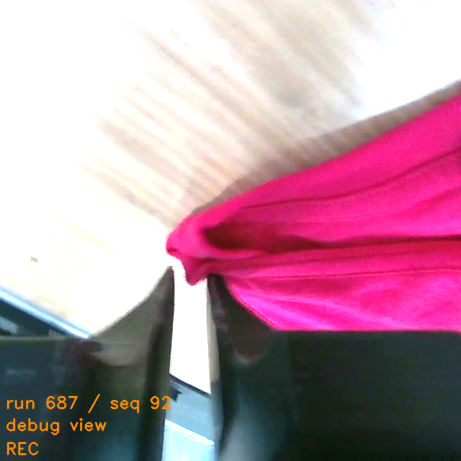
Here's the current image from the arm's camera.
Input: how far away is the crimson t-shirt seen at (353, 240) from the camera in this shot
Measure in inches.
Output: Depth: 4.9 inches.
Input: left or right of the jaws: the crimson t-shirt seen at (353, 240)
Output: Pretty sure it's right.
